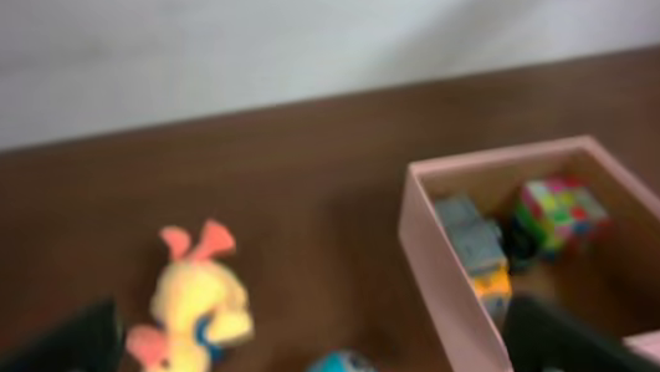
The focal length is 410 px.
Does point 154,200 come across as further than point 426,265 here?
Yes

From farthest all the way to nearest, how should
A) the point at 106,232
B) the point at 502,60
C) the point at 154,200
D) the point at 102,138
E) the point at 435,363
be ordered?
the point at 502,60
the point at 102,138
the point at 154,200
the point at 106,232
the point at 435,363

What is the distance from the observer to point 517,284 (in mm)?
403

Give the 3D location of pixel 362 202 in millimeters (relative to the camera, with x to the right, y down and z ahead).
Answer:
(38, 19, 484)

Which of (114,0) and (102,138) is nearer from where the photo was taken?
(114,0)

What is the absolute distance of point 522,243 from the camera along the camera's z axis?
408mm

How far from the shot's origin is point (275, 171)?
528 mm

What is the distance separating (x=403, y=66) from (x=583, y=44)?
0.33 m

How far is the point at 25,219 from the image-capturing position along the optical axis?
48.0cm

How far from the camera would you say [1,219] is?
482mm

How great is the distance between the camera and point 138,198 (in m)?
0.50

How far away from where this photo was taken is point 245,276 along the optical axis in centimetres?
41.6

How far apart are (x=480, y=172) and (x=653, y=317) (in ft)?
0.63

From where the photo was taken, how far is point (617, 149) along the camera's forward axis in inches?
20.91

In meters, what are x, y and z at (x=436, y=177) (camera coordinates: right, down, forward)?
(0.100, -0.008, 0.382)

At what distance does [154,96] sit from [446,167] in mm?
435

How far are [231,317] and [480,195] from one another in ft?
0.88

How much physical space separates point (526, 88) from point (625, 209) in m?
0.33

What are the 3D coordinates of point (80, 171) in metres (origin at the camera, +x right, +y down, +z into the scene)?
(-0.343, -0.020, 0.540)

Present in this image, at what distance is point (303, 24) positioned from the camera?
1.850ft

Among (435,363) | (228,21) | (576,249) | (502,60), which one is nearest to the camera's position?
(435,363)

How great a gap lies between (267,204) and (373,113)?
0.748ft

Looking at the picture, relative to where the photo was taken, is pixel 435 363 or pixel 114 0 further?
pixel 114 0
